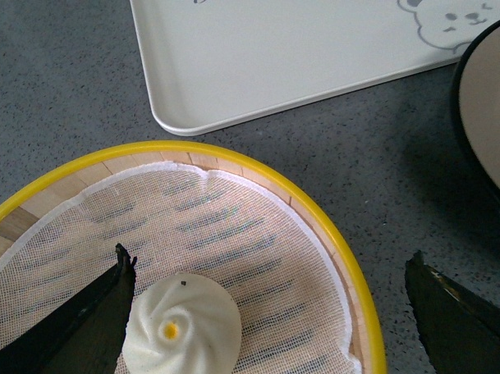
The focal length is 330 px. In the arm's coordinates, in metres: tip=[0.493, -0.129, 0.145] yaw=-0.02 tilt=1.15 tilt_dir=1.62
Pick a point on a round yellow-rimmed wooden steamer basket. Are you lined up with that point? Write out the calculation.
Round yellow-rimmed wooden steamer basket: pixel (2, 227)
Spot straight below the gripper: (272, 337)
Error right in the image ≈ -0.146 m
Error up in the image ≈ 0.050 m
Image right, in the arm's axes = (cos(yaw), sin(yaw)) = (cos(-0.02), sin(-0.02)) = (1.000, -0.020)
Image up, in the arm's axes = (-sin(yaw), cos(yaw)) = (0.020, 1.000)
Move = error right * image right + error up * image up = -0.146 * (1.000, -0.020) + 0.050 * (0.020, 1.000) = (-0.145, 0.053) m
Target = tip + move = (0.493, -0.129) + (-0.145, 0.053) = (0.348, -0.076) m
Length of the move = sqrt((-0.145)^2 + 0.053^2) = 0.154 m
Lined up (within 0.02 m)? 0.154 >= 0.02, so no
